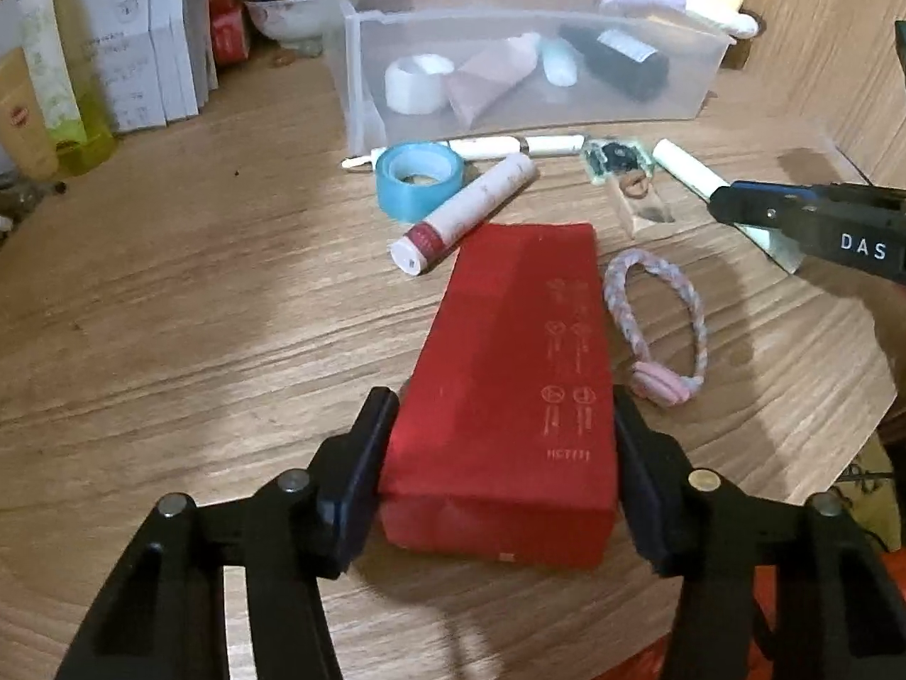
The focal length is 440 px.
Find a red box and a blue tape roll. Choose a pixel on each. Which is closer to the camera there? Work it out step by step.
Red box: at (501, 463), depth ≈ 8.9 cm
Blue tape roll: at (403, 199), depth ≈ 17.5 cm
Compare the depths: 8.9 < 17.5
Closer to the camera: red box
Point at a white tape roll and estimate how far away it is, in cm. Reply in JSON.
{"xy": [415, 81], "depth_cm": 18.7}
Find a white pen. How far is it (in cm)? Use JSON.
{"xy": [541, 145], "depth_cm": 22.2}
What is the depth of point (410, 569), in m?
0.100
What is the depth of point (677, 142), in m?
0.267
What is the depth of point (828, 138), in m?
0.346
